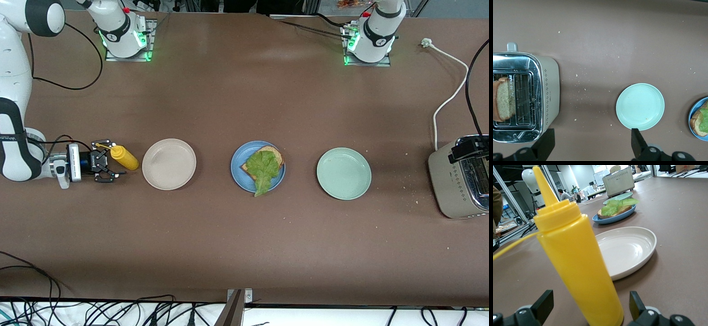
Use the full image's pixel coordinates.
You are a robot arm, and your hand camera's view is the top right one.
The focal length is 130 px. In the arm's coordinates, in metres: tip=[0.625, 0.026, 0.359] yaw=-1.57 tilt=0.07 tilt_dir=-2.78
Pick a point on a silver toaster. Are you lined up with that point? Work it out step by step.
Silver toaster: pixel (547, 90)
Where the gripper would land: (596, 83)
Offset right in the picture: about -0.142 m
Offset up in the picture: about 0.008 m (as if seen from straight overhead; perspective puts the point's pixel below the landing spot)
Picture right, in the arm's axes = (cos(yaw), sin(yaw)) = (cos(-1.57), sin(-1.57)) = (0.001, -1.000)
Picture up, in the arm's axes = (-sin(yaw), cos(yaw)) = (1.000, 0.001)
Move = offset right * picture right + offset up * picture up = -0.142 * (0.001, -1.000) + 0.008 * (1.000, 0.001) = (0.008, 0.142) m
Goal = tip + move = (0.625, 0.026) + (0.008, 0.142) = (0.633, 0.168) m
Length of the move = sqrt(0.008^2 + 0.142^2) = 0.142 m
Lined up (within 0.02 m)? 0.142 >= 0.02, so no
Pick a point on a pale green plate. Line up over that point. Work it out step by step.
Pale green plate: pixel (640, 106)
Where the gripper would land: (596, 83)
Offset right in the picture: about 0.178 m
Offset up in the picture: about -0.102 m
Picture right, in the arm's axes = (cos(yaw), sin(yaw)) = (cos(-1.57), sin(-1.57)) = (0.001, -1.000)
Picture up, in the arm's axes = (-sin(yaw), cos(yaw)) = (1.000, 0.001)
Move = offset right * picture right + offset up * picture up = 0.178 * (0.001, -1.000) + (-0.102) * (1.000, 0.001) = (-0.102, -0.178) m
Goal = tip + move = (0.625, 0.026) + (-0.102, -0.178) = (0.523, -0.152) m
Length of the move = sqrt((-0.102)^2 + (-0.178)^2) = 0.205 m
Lined up before the move (within 0.02 m)? 0.205 >= 0.02, so no
